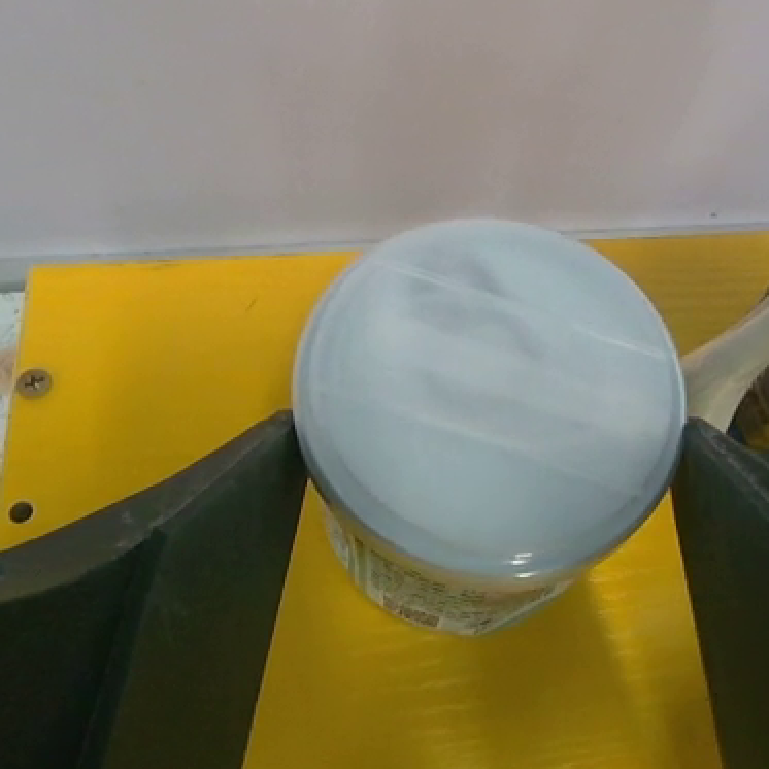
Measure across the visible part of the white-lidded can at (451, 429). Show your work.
Actual size: about 6.6 cm
Opposite edges: (312, 476), (674, 356)
Size in pixels = sqrt((674 - 312)^2 + (476 - 356)^2) = 381 px
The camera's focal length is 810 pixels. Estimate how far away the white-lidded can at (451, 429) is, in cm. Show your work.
Distance from the camera = focal length * actual size / size in pixels = 810 * 6.6 / 381 = 14.0 cm
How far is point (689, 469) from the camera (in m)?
0.132
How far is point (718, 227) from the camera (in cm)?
70.5
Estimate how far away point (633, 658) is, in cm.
18.5
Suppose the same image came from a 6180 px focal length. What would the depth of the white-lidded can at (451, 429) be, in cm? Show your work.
Distance from the camera = focal length * actual size / size in pixels = 6180 * 6.6 / 381 = 107.1 cm
